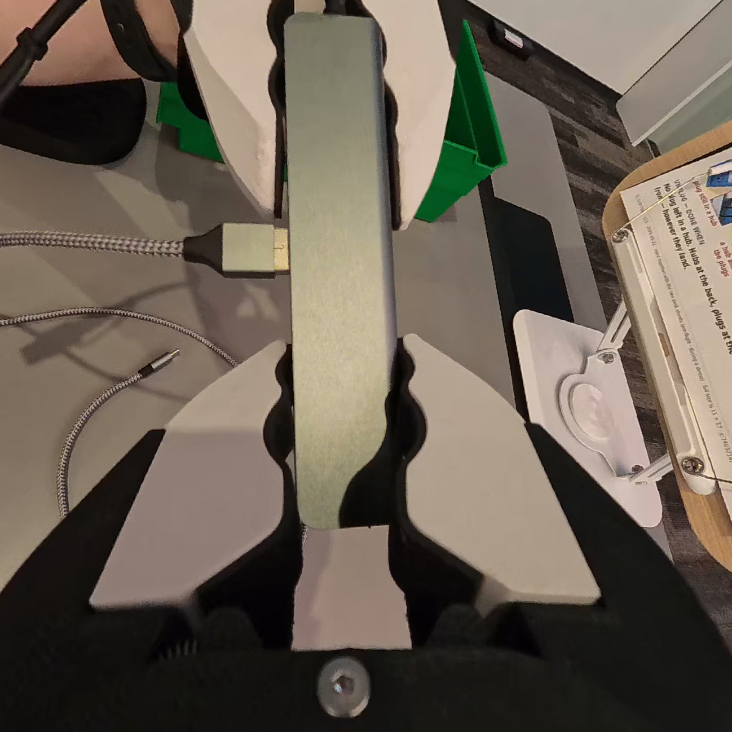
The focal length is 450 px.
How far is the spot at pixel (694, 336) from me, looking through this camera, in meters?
approx. 0.337 m

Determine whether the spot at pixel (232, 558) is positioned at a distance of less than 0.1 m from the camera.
yes

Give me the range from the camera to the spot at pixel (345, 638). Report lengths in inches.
approx. 11.5 in

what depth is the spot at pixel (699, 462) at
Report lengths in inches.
approx. 11.8 in

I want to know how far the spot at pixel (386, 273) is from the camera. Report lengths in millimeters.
approx. 120 mm

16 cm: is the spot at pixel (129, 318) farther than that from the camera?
yes

